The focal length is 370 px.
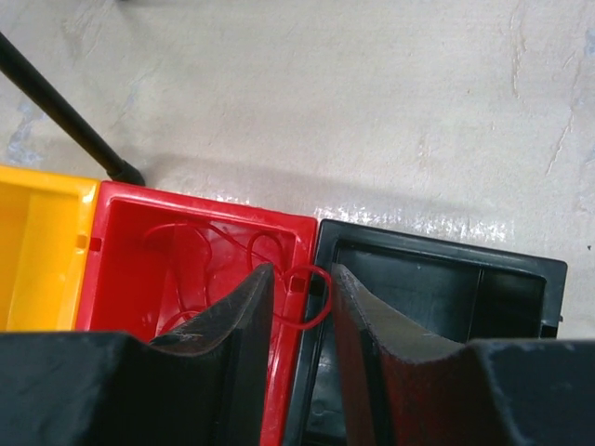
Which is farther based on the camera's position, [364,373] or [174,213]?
[174,213]

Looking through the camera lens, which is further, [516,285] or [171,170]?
[171,170]

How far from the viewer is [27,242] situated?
0.282 meters

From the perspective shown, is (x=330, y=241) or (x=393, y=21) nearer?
(x=330, y=241)

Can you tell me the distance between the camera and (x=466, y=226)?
252 mm

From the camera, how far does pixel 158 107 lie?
277mm

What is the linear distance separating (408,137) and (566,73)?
11.5cm

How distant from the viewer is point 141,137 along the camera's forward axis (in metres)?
0.278

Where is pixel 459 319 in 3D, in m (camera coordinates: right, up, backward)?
(0.105, -0.062, -0.248)

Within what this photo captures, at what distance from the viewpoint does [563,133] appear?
0.810 ft

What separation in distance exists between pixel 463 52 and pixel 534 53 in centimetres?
4.7

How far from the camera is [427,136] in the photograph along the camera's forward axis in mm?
257

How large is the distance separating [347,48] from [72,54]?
21.6cm

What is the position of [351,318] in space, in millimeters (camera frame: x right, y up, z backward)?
(11, -22, -89)

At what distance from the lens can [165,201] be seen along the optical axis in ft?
0.631

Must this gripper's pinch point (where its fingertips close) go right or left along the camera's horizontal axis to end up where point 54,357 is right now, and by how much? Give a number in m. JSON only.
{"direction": "left", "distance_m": 0.021}

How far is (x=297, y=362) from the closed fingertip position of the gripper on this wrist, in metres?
0.060

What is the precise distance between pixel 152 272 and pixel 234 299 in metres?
0.168

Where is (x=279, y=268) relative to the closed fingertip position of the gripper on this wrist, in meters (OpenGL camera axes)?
(-0.017, -0.011, -0.109)

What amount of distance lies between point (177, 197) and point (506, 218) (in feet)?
0.701

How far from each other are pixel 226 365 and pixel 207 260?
0.213 meters

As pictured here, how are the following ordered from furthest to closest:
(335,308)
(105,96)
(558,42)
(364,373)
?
1. (105,96)
2. (558,42)
3. (335,308)
4. (364,373)

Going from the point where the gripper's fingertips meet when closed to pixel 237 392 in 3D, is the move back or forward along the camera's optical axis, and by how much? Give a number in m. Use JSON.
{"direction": "back", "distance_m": 0.077}

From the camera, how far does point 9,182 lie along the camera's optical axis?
20.3cm

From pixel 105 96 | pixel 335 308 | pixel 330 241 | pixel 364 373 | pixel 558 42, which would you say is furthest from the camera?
pixel 105 96

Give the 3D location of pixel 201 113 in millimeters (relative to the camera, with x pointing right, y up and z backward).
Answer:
(-78, 86, -274)

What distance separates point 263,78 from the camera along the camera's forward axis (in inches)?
10.62
